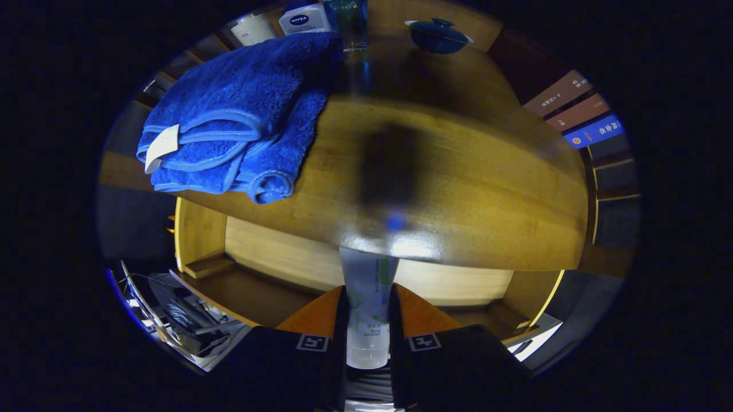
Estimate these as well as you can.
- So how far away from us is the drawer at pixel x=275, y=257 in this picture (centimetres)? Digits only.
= 22.0
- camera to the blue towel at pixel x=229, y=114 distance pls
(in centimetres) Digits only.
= 6.1
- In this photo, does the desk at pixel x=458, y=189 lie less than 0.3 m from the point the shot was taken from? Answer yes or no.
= yes
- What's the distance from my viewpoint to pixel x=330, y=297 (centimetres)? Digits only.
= 11.5
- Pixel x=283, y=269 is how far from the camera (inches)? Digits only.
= 8.7
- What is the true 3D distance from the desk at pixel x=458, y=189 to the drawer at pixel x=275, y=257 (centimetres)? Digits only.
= 23.0
